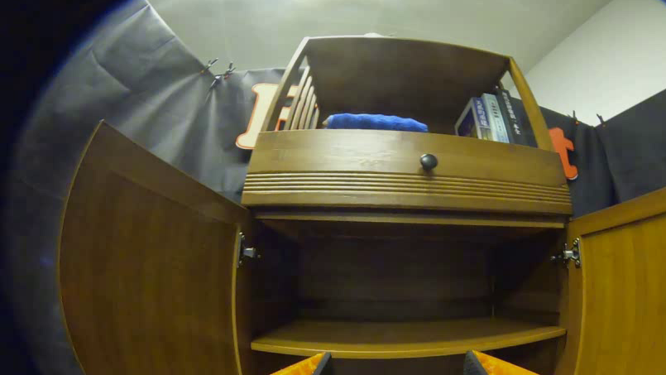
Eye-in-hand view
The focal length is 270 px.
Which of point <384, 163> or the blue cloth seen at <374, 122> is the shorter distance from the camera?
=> Closer: point <384, 163>
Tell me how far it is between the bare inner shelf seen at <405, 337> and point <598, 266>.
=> My estimate is 345mm.
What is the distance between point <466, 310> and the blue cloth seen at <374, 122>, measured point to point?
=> Roughly 586mm.
